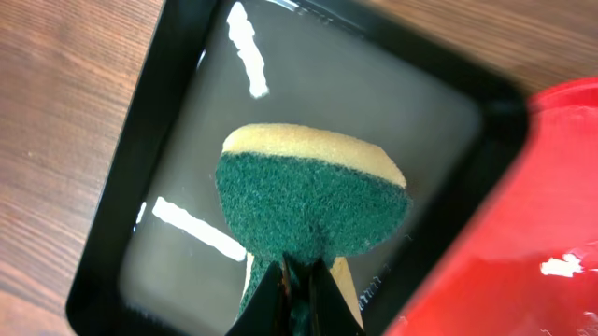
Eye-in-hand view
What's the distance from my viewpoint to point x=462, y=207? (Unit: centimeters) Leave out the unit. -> 17.7
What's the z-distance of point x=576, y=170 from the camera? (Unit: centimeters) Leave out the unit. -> 17.1
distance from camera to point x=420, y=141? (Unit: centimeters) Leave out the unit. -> 18.0
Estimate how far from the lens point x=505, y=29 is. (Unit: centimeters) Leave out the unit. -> 16.3
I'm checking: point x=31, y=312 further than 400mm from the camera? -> no
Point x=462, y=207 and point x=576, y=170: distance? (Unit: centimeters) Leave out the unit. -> 6.6
